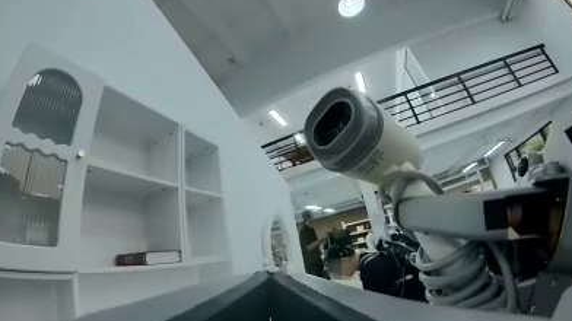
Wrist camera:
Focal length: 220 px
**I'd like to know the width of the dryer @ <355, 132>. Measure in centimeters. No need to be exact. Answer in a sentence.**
The breadth of the dryer @ <355, 132> is about 9 cm.

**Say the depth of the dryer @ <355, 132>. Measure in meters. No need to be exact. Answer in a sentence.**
The distance between the lens and the dryer @ <355, 132> is 0.16 m.

